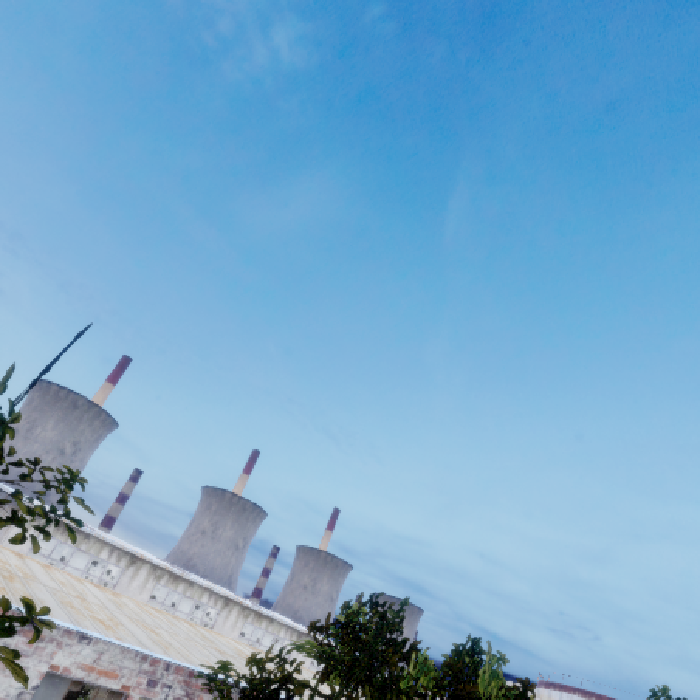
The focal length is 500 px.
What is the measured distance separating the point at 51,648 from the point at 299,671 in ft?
15.2

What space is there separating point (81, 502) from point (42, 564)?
1156 centimetres

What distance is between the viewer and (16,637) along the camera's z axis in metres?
8.01

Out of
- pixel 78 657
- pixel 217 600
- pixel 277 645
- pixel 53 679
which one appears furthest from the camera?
pixel 277 645

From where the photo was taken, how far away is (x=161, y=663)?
9.60 m

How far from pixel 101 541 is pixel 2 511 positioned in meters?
6.39

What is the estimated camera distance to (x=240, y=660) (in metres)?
13.5

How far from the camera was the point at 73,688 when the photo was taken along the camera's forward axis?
15757 millimetres

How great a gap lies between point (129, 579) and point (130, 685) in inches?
957

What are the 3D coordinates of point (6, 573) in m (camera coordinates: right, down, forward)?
(-7.31, 4.83, 10.05)

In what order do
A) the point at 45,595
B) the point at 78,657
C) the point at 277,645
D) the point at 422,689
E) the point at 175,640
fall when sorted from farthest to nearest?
the point at 277,645, the point at 175,640, the point at 45,595, the point at 78,657, the point at 422,689

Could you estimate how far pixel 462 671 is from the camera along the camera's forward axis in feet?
22.8

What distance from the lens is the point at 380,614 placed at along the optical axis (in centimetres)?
890

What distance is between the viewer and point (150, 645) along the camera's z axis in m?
10.1

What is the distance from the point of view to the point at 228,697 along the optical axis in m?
7.05

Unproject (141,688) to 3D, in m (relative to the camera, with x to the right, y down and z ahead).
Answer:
(-4.18, 6.83, 9.23)

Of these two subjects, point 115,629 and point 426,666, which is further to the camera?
point 115,629

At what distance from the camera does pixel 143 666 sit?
9.34m

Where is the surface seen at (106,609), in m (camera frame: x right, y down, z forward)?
(-5.93, 6.37, 11.39)

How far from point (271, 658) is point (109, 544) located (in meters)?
26.5

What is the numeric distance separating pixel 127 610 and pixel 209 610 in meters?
43.6

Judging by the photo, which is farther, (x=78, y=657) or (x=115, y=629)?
(x=115, y=629)

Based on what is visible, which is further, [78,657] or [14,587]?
[14,587]
